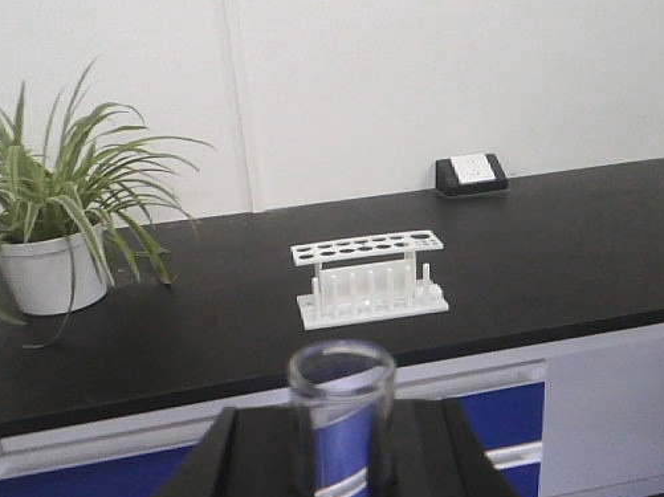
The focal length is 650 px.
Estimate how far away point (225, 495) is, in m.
0.090
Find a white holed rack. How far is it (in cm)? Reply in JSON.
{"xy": [382, 289], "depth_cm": 98.3}
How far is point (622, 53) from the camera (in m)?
1.530
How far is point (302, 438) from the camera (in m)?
0.101
